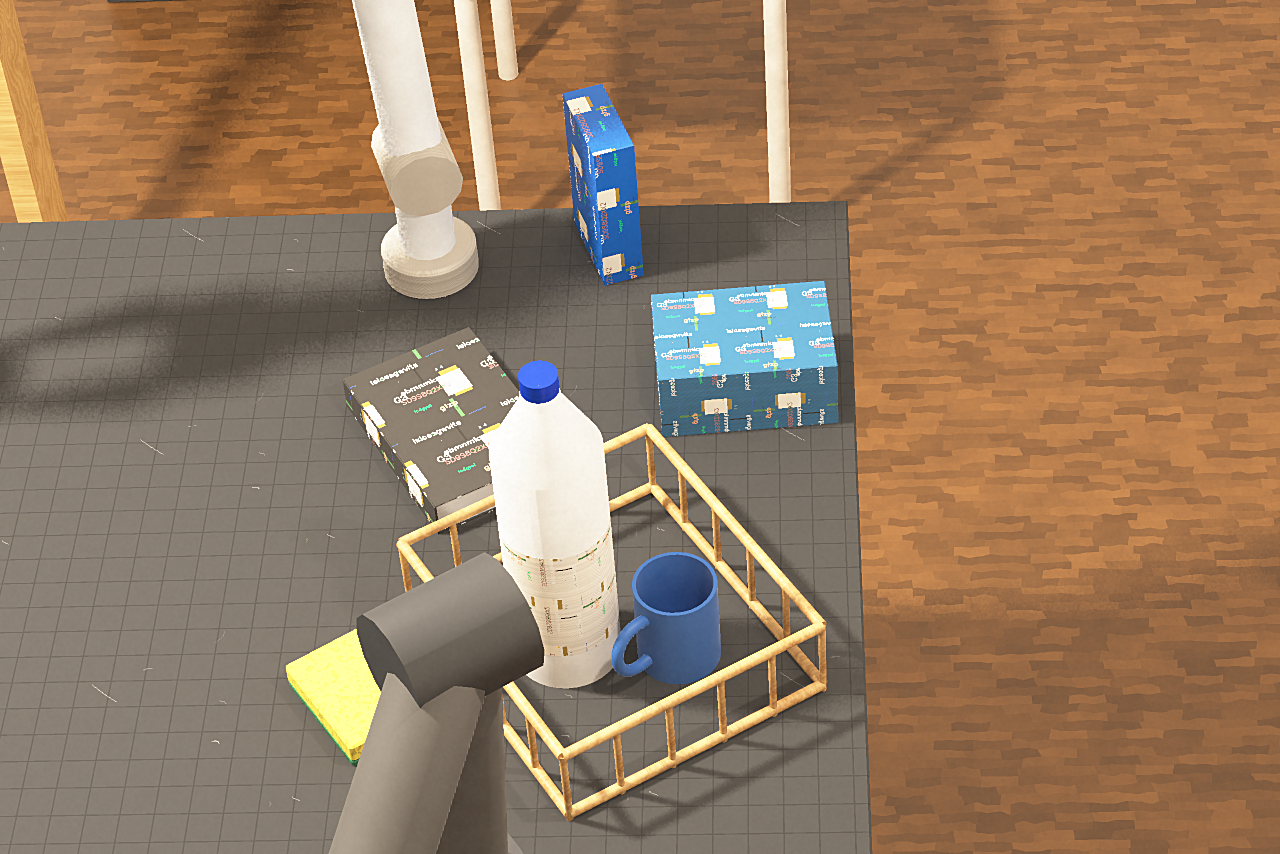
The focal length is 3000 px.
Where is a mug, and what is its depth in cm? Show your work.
Pixel: (672, 620)
Edge pixels: (661, 681), (682, 552)
Size in pixels = sqrt((682 - 661)^2 + (681 - 552)^2) = 131 px
Physical size ≈ 10.6 cm
Distance = focal length * physical size / size in pixels = 3000 * 10.6 / 131 = 242.7 cm
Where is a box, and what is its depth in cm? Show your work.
Pixel: (745, 358)
Edge pixels: (656, 365), (834, 351)
Size in pixels = sqrt((834 - 656)^2 + (365 - 351)^2) = 179 px
Physical size ≈ 15.4 cm
Distance = focal length * physical size / size in pixels = 3000 * 15.4 / 179 = 258.1 cm
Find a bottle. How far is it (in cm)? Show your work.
Pixel: (557, 527)
Edge pixels: (499, 529), (609, 519)
Size in pixels = sqrt((609 - 499)^2 + (529 - 519)^2) = 110 px
Physical size ≈ 8.5 cm
Distance = focal length * physical size / size in pixels = 3000 * 8.5 / 110 = 231.8 cm
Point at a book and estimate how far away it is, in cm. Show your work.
Pixel: (436, 420)
Edge pixels: (386, 459), (505, 374)
Size in pixels = sqrt((505 - 386)^2 + (459 - 374)^2) = 146 px
Physical size ≈ 13.4 cm
Distance = focal length * physical size / size in pixels = 3000 * 13.4 / 146 = 275.3 cm
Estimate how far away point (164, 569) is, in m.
2.54
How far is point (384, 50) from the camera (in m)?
2.57
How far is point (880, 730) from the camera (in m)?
3.38
